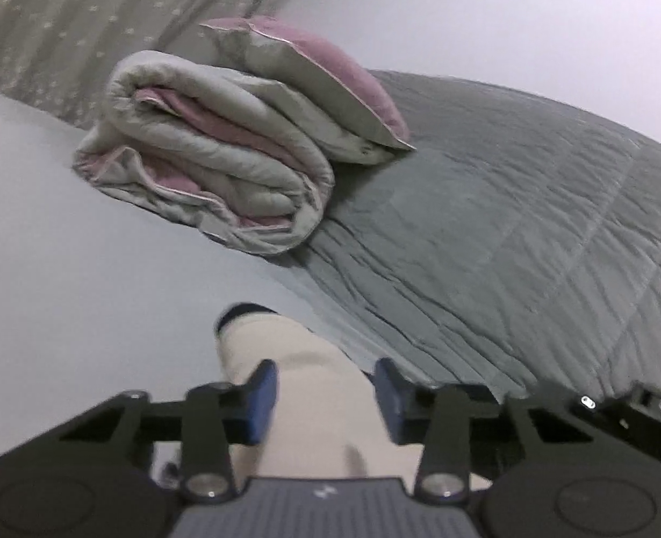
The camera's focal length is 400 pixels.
Which has the larger distance to the camera, the spot at (82, 151) or the spot at (337, 487)? Return JSON.
Answer: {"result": "spot at (82, 151)"}
Would you say the spot at (524, 72) lies more than 200cm from where the camera is? Return JSON.
Answer: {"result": false}
Distance from camera: which is greater, the spot at (2, 418) or the spot at (280, 120)? Return JSON.
Answer: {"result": "spot at (280, 120)"}
what is distance of the spot at (629, 273) to the camera
[centimetres] Return JSON.
Answer: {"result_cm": 52.7}
Say how far the spot at (82, 151) is from the spot at (629, 273). [centimetres] Return JSON.
Answer: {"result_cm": 95.2}
Give me the range from the camera to the spot at (188, 185). [centimetres] Return JSON.
Answer: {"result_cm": 67.5}
Estimate how far the spot at (188, 185) lies from the spot at (2, 418) in the physical scene. [centimetres] Return JSON.
Answer: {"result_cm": 58.3}
